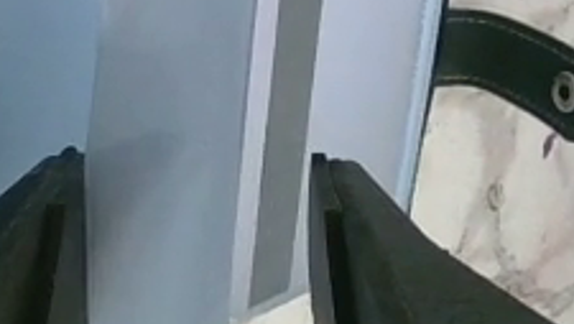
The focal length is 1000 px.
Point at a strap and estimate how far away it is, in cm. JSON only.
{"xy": [496, 54], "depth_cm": 25.8}
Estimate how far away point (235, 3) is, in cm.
18.0
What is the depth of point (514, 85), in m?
0.255
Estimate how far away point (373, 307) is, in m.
0.090
